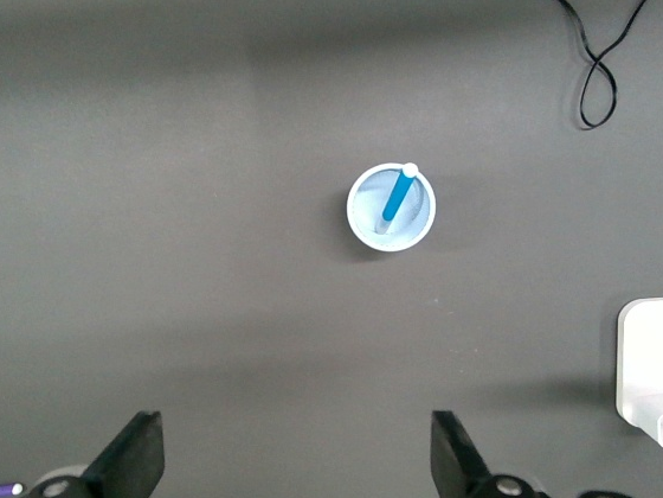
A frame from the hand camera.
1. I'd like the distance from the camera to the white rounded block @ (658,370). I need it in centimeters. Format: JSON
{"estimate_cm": 58.8}
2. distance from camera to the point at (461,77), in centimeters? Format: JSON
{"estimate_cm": 54.9}
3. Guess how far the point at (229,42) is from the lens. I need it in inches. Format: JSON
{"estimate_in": 21.7}
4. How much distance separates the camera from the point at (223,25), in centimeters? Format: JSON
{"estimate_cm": 54.7}
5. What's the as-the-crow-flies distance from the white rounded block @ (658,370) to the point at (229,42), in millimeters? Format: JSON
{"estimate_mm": 675}
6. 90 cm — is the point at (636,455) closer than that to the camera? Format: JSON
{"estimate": true}
